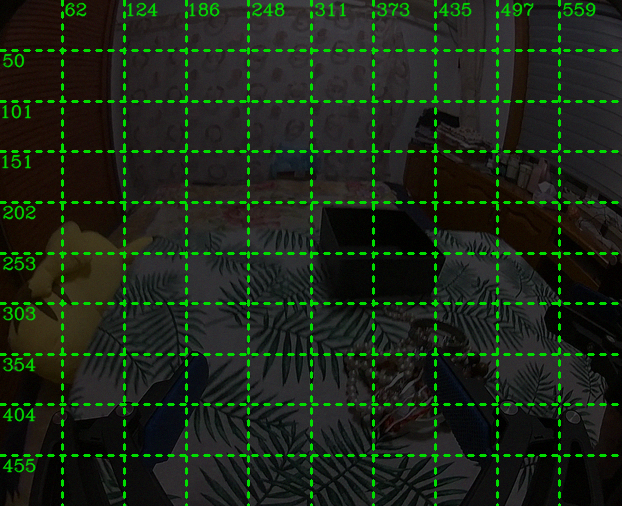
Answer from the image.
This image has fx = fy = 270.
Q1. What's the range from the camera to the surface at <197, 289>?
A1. 30 centimeters

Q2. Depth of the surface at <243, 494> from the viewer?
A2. 12 centimeters

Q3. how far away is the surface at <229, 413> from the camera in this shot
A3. 18 centimeters

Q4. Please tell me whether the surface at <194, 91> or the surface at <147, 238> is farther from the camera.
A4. The surface at <194, 91>

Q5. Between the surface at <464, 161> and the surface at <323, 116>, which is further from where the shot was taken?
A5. The surface at <323, 116>

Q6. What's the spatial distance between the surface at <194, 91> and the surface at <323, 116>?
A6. 104 centimeters

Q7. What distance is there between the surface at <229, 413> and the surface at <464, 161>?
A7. 192 centimeters

